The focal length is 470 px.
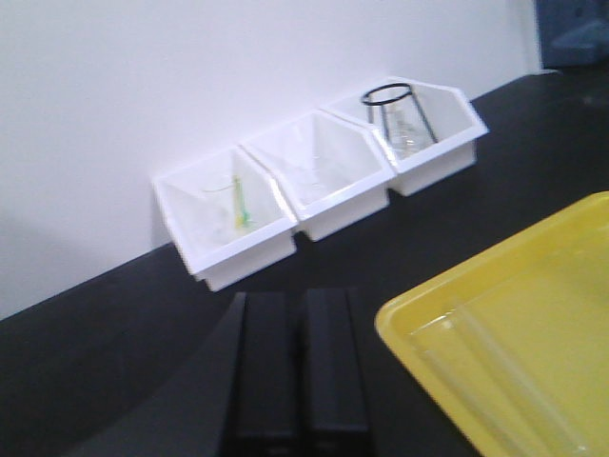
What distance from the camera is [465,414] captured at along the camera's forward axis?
1.163ft

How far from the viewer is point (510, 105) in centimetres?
87.2

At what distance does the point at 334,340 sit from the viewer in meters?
0.095

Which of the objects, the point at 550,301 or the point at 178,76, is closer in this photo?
the point at 550,301

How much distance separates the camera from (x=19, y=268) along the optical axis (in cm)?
73.2

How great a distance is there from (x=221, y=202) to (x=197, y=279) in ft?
0.501

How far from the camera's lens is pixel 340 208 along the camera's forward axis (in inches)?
25.86

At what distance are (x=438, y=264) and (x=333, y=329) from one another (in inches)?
18.91

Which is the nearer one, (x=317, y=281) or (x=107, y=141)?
(x=317, y=281)

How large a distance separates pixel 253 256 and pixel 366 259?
0.494 feet

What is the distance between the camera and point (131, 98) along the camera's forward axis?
2.332 ft

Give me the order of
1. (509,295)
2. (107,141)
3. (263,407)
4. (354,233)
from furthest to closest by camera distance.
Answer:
(107,141) > (354,233) > (509,295) > (263,407)

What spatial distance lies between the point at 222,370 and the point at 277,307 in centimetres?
2.5

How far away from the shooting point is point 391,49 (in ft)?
2.773

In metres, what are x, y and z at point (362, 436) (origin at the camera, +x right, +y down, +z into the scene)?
(0.010, 0.036, 0.074)

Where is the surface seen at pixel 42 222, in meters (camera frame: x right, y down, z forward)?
(-0.386, 0.022, 0.722)

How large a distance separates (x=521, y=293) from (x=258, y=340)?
44.9 centimetres

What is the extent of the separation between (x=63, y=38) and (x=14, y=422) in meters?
0.492

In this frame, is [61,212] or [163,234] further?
[163,234]

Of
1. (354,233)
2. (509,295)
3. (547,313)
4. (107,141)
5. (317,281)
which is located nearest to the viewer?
(547,313)

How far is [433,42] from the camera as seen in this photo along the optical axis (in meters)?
0.872

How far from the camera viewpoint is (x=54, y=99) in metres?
0.673

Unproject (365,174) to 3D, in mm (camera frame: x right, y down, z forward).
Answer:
(106, -50, 709)
